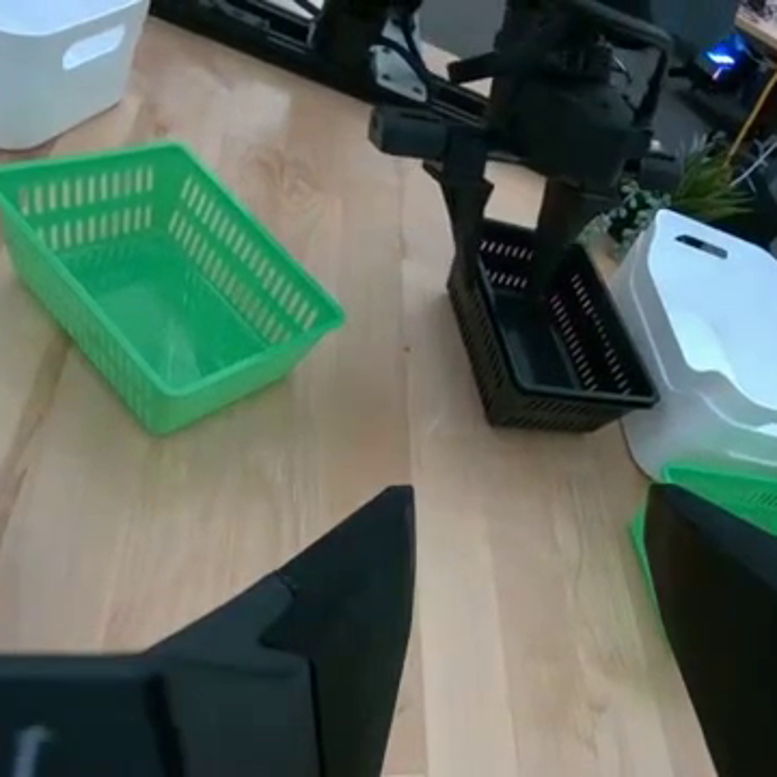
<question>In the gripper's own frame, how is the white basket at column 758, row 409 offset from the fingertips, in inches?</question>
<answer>right: 6.6 in, down: 4.0 in and forward: 11.7 in</answer>
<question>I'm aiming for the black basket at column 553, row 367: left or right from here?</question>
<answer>right</answer>
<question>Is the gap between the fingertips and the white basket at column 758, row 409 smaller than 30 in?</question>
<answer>yes</answer>
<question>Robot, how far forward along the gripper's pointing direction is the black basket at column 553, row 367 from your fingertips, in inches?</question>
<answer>15.1 in</answer>
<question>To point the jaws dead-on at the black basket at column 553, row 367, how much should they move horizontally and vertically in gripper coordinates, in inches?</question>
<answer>right: 2.1 in and down: 4.1 in</answer>
